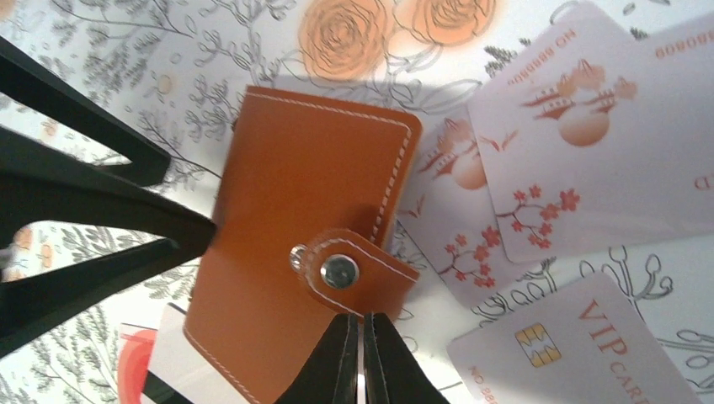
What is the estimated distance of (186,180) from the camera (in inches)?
6.60

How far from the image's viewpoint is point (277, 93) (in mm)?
129

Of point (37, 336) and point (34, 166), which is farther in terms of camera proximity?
point (37, 336)

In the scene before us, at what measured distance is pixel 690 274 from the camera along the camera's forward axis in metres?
0.095

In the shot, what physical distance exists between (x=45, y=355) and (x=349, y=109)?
0.784 feet

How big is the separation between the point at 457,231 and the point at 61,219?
0.361 feet

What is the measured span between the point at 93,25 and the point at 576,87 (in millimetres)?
237

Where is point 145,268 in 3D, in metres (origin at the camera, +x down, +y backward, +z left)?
(0.022, -0.122, 0.072)

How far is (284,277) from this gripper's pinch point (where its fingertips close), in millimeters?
38

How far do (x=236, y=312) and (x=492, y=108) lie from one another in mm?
113

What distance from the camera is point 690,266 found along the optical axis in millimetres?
95

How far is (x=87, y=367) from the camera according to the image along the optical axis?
0.196m

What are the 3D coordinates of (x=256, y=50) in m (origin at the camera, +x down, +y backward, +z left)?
(-0.066, -0.152, 0.043)

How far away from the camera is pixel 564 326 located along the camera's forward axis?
106 mm

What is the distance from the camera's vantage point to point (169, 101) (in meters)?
0.173

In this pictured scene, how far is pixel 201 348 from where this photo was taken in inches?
5.54

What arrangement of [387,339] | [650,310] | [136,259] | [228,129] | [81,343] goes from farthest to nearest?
1. [81,343]
2. [228,129]
3. [136,259]
4. [650,310]
5. [387,339]

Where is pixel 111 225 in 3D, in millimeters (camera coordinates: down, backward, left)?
(6, -101, 70)

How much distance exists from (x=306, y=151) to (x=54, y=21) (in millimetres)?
207

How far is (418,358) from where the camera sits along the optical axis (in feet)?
0.405

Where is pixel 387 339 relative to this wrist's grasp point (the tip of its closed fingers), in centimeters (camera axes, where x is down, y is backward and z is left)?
(-0.6, 2.0, -0.4)

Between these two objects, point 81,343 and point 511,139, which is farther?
point 81,343

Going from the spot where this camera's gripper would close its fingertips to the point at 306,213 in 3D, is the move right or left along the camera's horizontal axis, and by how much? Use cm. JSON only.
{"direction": "left", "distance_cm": 1.9}

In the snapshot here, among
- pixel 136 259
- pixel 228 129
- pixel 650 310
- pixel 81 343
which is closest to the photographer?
pixel 650 310

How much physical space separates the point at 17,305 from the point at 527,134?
153 mm

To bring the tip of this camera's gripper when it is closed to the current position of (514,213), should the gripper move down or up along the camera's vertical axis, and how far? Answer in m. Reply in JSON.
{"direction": "up", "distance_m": 0.031}
